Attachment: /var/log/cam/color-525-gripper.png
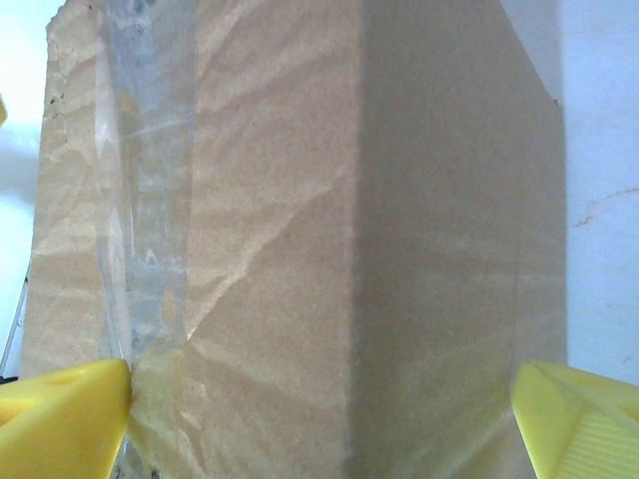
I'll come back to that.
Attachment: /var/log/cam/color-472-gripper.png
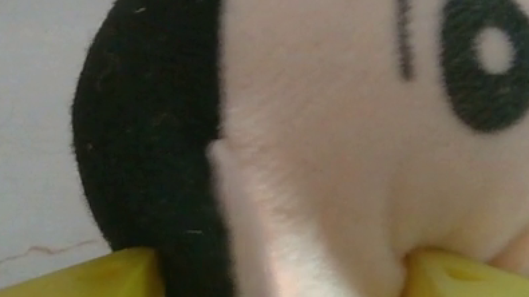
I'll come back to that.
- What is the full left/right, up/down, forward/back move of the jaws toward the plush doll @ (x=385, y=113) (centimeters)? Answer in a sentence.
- The three-part move needed to put the fingertips on the plush doll @ (x=385, y=113) is 1.6cm right, 3.2cm up and 0.2cm forward.
